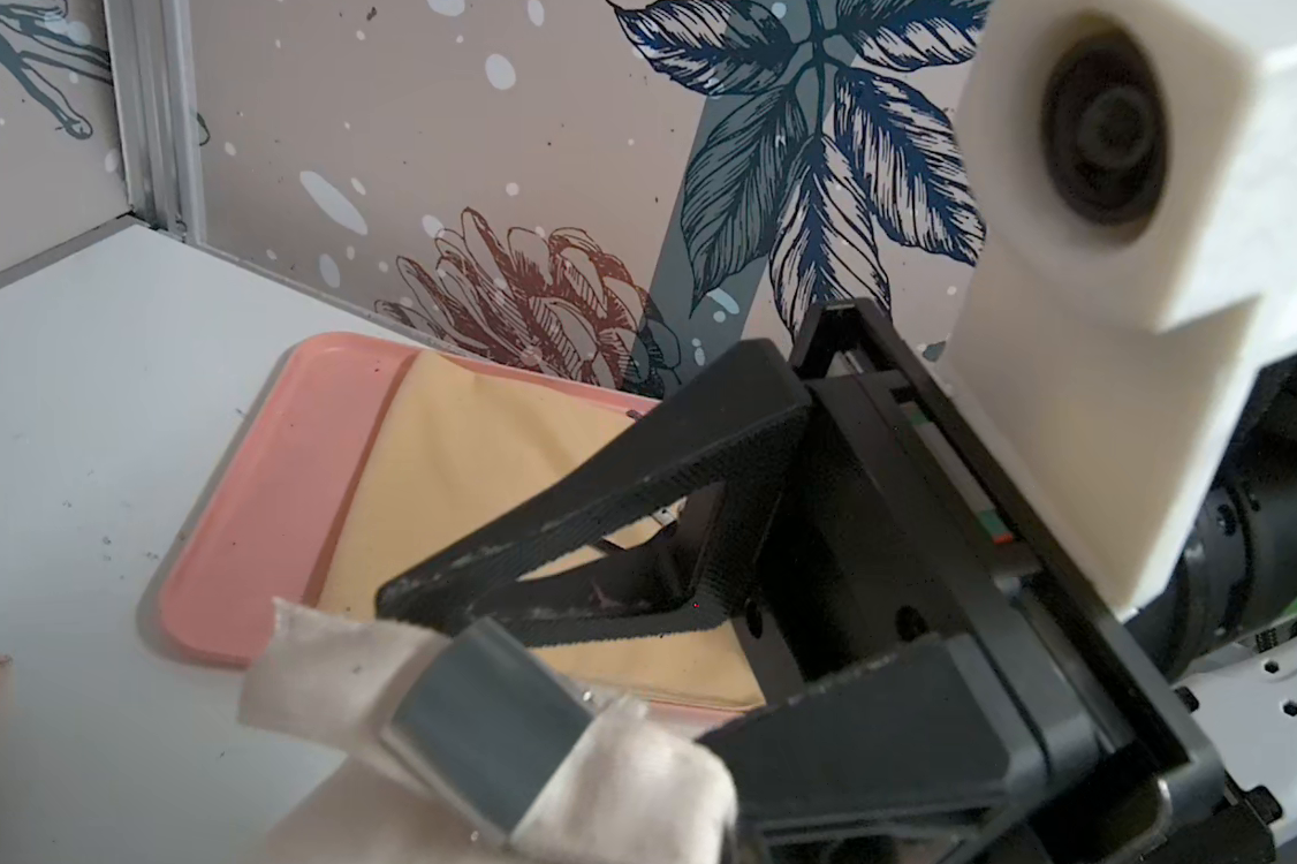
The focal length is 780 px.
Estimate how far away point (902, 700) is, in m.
0.11
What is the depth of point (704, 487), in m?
0.14
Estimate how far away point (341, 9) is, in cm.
57.7
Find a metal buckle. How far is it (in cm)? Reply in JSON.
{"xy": [488, 742], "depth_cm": 9.6}
